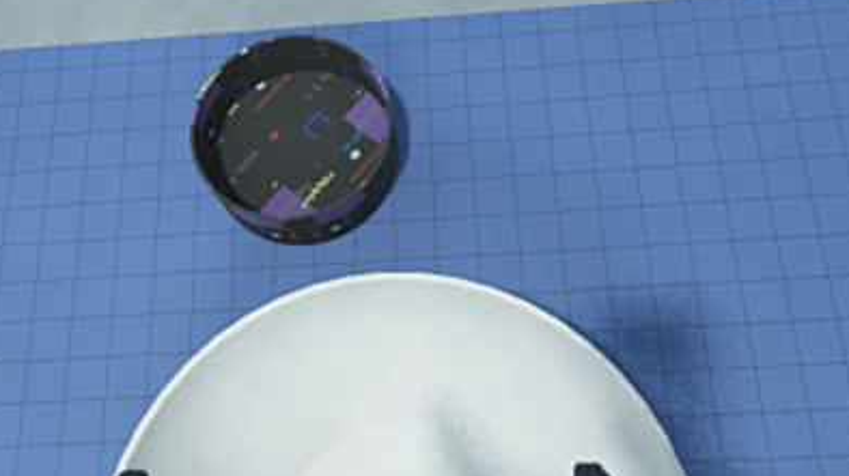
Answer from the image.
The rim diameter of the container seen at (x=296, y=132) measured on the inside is 8 centimeters.
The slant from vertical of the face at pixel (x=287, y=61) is 1°.
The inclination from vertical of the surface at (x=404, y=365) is 43°.
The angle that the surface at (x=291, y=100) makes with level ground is 0°.
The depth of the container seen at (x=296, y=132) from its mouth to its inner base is 3 centimeters.
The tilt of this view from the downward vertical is 18°.
